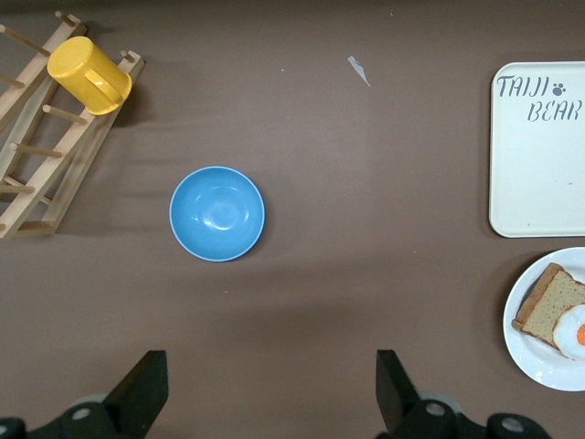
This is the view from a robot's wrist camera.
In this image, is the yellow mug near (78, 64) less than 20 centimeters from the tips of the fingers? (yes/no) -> no
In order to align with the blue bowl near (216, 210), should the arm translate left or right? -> left
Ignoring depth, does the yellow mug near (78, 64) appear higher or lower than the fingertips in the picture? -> higher
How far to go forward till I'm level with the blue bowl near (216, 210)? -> 376 millimeters
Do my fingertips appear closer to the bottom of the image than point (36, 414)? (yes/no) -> no
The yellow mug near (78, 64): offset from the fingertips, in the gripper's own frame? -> 251 millimeters left, 230 millimeters up, 277 millimeters forward
